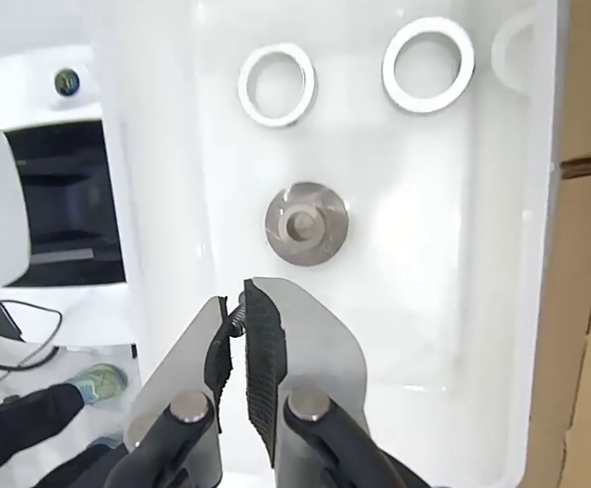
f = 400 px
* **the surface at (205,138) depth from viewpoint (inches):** 11.6
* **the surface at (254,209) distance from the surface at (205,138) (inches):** 2.4
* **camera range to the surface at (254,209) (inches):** 11.5
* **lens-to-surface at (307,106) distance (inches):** 10.6
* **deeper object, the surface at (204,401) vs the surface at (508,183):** surface at (508,183)
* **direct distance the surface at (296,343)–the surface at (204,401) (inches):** 1.1
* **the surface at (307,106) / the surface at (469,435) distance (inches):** 9.9
